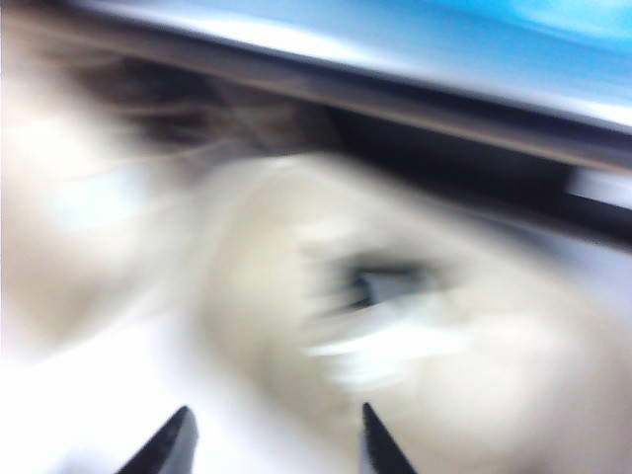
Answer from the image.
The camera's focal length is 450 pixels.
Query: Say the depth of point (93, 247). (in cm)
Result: It's about 26.1 centimeters away.
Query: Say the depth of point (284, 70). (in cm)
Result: It's about 13.4 centimeters away.
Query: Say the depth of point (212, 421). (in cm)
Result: It's about 22.8 centimeters away.
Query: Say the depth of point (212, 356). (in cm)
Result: It's about 23.5 centimeters away.
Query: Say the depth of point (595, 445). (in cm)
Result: It's about 18.7 centimeters away.
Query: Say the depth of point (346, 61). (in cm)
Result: It's about 12.2 centimeters away.
